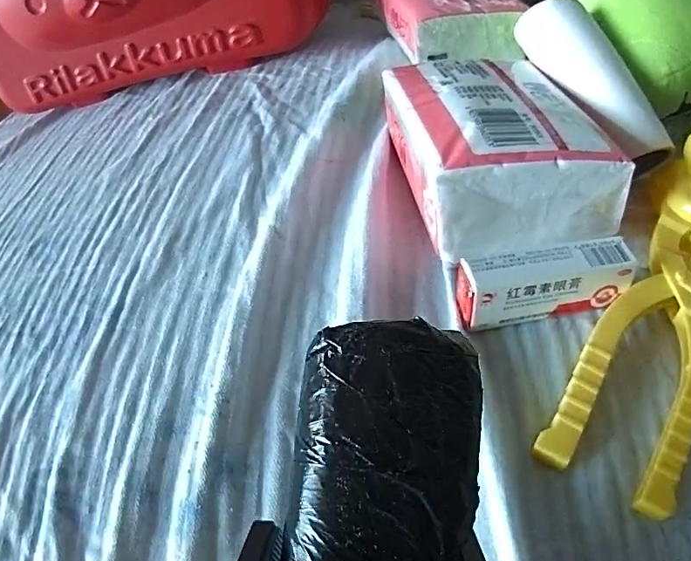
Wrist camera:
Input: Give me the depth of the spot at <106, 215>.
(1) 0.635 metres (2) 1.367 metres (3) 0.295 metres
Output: (3)
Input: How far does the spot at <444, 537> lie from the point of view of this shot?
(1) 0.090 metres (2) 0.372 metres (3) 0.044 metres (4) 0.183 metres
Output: (1)
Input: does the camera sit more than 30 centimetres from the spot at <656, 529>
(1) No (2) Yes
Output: (1)
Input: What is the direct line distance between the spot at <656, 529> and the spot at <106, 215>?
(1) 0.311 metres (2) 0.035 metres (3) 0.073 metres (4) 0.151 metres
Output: (1)
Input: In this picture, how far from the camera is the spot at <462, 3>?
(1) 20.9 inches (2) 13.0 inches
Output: (2)
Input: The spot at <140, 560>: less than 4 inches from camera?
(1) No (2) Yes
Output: (1)
